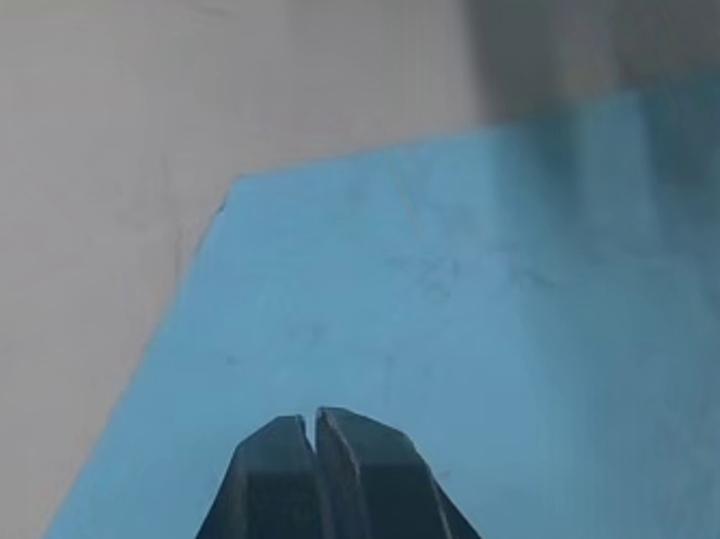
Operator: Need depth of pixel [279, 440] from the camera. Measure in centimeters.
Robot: approximately 8.8 centimeters
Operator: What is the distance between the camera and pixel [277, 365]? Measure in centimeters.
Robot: approximately 10.7 centimeters
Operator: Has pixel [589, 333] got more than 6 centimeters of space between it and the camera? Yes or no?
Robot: yes
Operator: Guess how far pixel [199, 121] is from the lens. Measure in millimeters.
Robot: approximately 133 millimeters
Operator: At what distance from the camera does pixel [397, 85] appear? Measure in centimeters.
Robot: approximately 13.9 centimeters
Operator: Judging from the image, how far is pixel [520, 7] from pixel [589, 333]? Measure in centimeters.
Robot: approximately 6.5 centimeters
